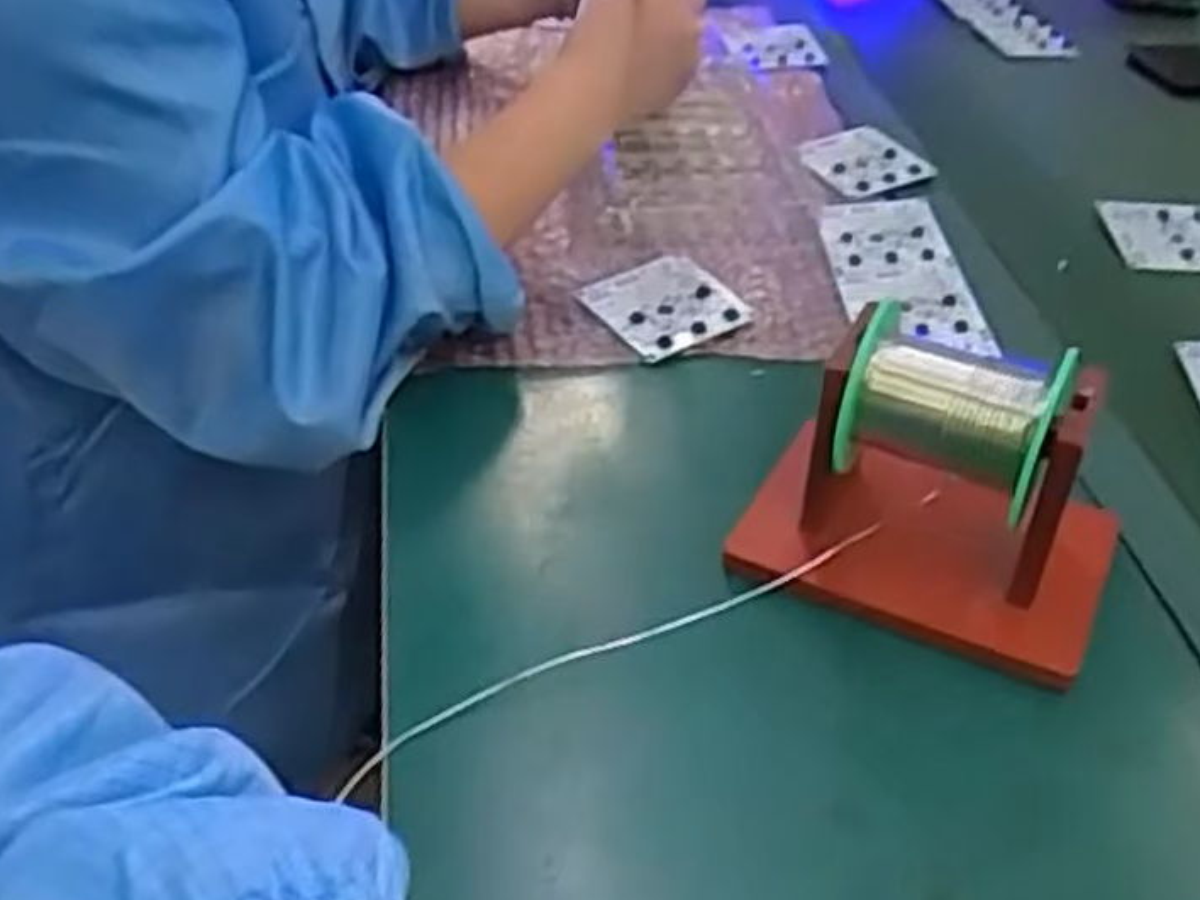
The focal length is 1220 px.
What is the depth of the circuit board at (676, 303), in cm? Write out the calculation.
Edges: (577, 293), (752, 315)
Actual span ≈ 9.0 cm
Span in the image = √((752 − 577)² + (315 − 293)²) = 176 px
Depth = focal length × actual span / span in the image = 1220 × 9.0 / 176 = 62.4 cm
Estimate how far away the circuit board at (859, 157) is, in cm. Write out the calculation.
Edges: (798, 148), (937, 172)
Actual span ≈ 8.9 cm
Span in the image = √((937 − 798)² + (172 − 148)²) = 141 px
Depth = focal length × actual span / span in the image = 1220 × 8.9 / 141 = 77.0 cm
